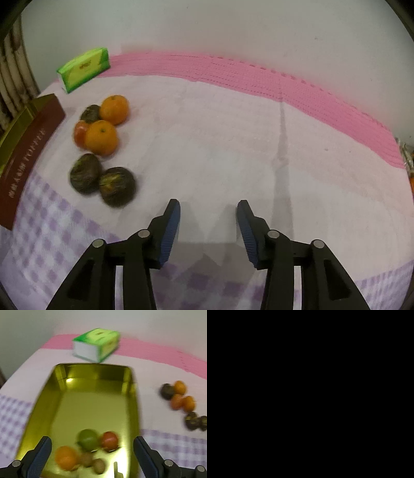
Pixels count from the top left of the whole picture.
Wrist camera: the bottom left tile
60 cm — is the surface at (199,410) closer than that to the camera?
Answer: Yes.
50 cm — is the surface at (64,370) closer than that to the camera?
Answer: Yes.
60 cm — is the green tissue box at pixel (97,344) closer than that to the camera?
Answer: Yes.
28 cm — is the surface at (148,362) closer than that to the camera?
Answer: No.
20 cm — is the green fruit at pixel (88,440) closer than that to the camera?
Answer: Yes.
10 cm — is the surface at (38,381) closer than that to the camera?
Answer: No.
